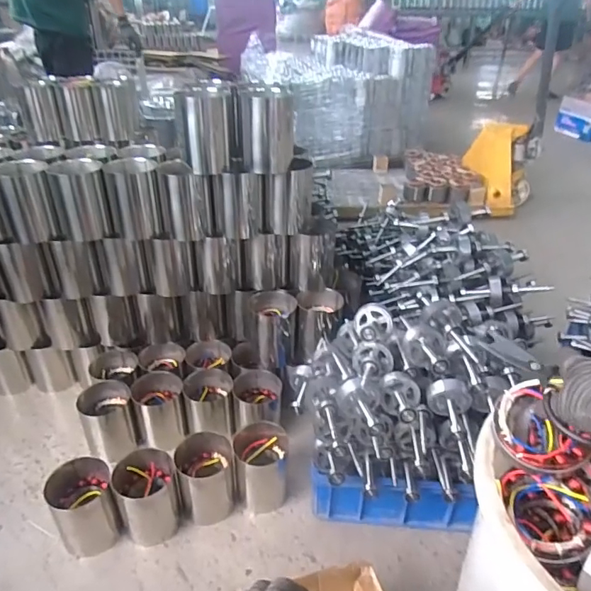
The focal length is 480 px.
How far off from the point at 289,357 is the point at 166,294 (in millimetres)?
357

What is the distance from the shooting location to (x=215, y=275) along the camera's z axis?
1211 millimetres

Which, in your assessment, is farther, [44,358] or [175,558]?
[44,358]

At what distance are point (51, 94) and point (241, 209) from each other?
0.56m

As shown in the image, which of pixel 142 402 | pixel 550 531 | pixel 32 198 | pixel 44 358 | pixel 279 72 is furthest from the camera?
pixel 279 72

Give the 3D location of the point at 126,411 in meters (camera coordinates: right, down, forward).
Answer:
(-0.398, 0.273, 1.118)

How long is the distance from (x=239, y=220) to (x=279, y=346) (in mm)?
330

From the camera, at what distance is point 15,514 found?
1.02m

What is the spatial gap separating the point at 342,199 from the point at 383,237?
774 millimetres

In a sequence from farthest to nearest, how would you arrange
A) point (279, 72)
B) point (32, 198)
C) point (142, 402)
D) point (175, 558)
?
point (279, 72) > point (142, 402) > point (32, 198) > point (175, 558)

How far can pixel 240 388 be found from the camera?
117.5cm

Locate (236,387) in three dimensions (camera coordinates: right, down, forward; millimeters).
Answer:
(-145, 225, 1166)

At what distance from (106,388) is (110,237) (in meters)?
0.37

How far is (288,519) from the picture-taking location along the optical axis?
3.363 ft

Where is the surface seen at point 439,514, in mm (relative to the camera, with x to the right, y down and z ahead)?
(303, 459, 997)

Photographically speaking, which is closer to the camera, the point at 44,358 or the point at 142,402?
the point at 142,402

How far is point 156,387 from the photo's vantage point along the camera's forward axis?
1.20 meters

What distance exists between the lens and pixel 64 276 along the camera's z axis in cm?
116.8

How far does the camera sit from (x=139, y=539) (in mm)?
977

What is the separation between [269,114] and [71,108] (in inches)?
21.62

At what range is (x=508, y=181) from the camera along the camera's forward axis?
237.2cm

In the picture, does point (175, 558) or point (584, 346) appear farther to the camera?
point (584, 346)

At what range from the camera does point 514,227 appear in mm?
2346
